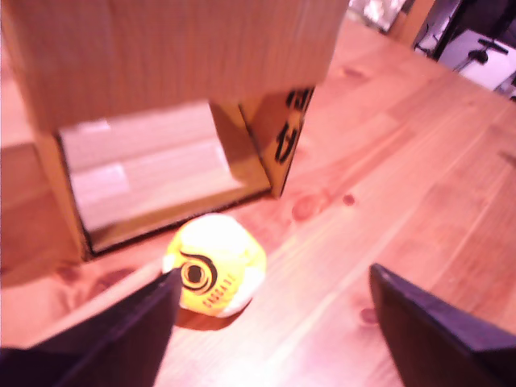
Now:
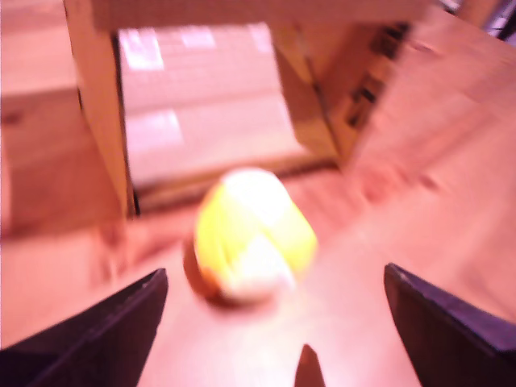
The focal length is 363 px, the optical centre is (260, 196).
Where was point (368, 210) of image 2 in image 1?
[298, 229]
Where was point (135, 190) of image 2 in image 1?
[88, 236]
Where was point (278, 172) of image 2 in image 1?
[218, 206]
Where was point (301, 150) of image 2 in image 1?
[238, 185]
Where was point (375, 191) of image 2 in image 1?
[304, 212]
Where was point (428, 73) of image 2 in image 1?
[356, 97]
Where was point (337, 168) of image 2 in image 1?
[271, 194]
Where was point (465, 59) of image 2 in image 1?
[391, 79]
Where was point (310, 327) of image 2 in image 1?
[244, 337]
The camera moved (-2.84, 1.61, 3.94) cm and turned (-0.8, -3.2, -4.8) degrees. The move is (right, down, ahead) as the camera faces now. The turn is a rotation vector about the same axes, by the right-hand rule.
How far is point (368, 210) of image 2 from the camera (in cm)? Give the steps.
Match in image 1: (298, 229)
Lens distortion: small
Without the rotation = (298, 229) rotated by (0.8, 3.2, 4.8) degrees = (316, 228)
Parallax in x = 316 - 368 = -52 px
Pixels from centre = 316 - 260 = 56 px
Depth = (focal length · move right - pixels from centre · move ahead) / parallax = (363 · (-2.84) - 56 · 3.94) / (-52) = (-1030.92 - 220.64) / (-52) = -1251.56 / (-52) = 24.1 cm
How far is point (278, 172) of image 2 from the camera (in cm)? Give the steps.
Match in image 1: (218, 206)
Lens distortion: small
Without the rotation = (218, 206) rotated by (0.8, 3.2, 4.8) degrees = (238, 198)
Parallax in x = 238 - 278 = -40 px
Pixels from centre = 238 - 260 = -22 px
Depth = (focal length · move right - pixels from centre · move ahead) / parallax = (363 · (-2.84) - (-22) · 3.94) / (-40) = (-1030.92 - (-86.68)) / (-40) = -944.24 / (-40) = 23.6 cm
